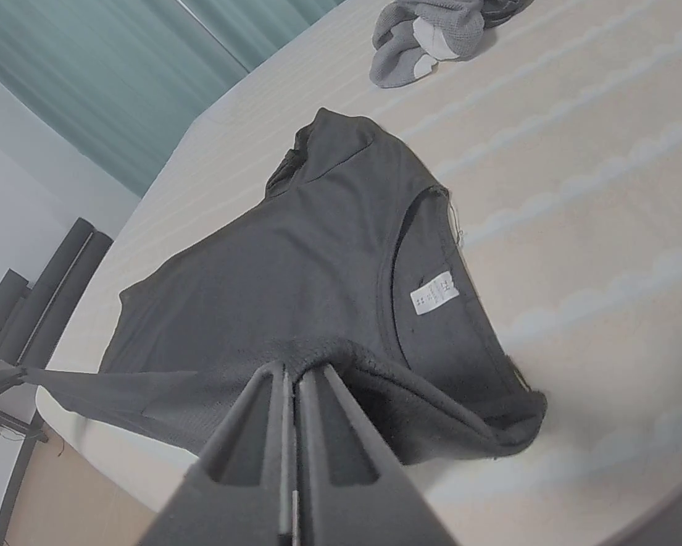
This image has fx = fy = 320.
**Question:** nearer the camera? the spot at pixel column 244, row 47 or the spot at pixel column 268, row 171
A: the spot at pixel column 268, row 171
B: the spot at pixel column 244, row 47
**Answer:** A

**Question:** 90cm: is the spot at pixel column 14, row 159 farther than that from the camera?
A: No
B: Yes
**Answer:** B

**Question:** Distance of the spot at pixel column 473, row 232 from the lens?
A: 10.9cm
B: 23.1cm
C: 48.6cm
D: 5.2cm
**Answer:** B

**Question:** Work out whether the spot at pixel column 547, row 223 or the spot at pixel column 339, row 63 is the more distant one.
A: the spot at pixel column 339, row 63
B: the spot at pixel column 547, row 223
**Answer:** A

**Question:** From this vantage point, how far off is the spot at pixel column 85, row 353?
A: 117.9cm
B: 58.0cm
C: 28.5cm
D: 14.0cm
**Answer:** B

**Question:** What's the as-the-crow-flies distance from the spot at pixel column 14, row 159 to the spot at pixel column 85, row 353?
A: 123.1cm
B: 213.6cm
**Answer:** B

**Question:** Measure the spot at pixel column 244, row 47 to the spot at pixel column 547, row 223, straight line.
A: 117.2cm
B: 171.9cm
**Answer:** B

